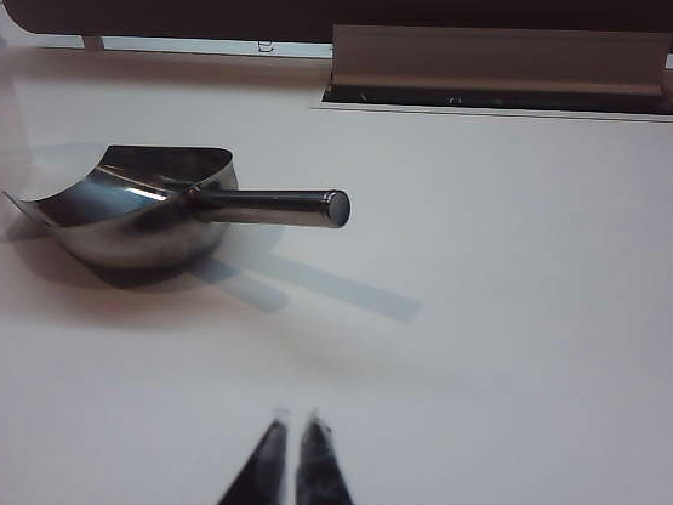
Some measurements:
Operator: what sideways move puts the gripper in line with the scoop @ 152,206, in centimeters?
Robot: Approximately 10.0 centimetres to the left.
Operator: Along the approach direction, how far is the scoop @ 152,206 past the fingertips, in centimeters?
Robot: Approximately 19.7 centimetres.
